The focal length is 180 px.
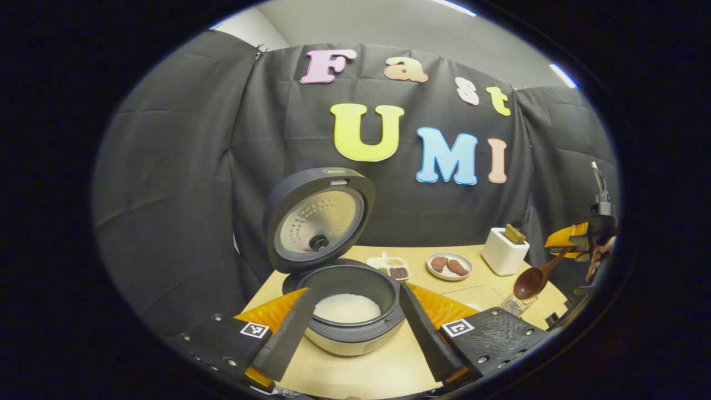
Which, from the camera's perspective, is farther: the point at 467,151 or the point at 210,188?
the point at 467,151

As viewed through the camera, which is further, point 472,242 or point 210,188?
point 472,242

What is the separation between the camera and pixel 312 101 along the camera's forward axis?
0.728 meters

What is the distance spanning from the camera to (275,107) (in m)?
0.717

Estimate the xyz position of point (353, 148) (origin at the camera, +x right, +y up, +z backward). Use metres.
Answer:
(-0.016, 0.296, -0.786)

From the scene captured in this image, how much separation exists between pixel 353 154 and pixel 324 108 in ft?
1.010

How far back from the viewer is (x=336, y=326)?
24.1cm

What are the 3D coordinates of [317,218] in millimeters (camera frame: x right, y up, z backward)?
(-77, -31, -342)

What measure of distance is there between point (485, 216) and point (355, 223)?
37.83 inches

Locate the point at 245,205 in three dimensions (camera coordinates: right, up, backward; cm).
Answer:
(-59.3, -0.4, -81.5)

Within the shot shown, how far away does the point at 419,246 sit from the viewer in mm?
929

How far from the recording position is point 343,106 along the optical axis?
735 mm

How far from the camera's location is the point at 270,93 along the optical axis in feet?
2.271

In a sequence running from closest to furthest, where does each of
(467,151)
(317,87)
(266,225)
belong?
1. (266,225)
2. (317,87)
3. (467,151)

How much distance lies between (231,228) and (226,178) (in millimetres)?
295

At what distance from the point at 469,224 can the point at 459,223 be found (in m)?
0.080

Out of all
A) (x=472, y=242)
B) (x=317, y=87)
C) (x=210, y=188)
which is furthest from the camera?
(x=472, y=242)

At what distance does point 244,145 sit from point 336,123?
0.501 metres

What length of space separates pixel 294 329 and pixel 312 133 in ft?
2.792

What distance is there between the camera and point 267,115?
0.724 metres

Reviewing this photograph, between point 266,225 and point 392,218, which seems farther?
point 392,218

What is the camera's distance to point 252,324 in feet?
0.214

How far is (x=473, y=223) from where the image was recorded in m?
0.916
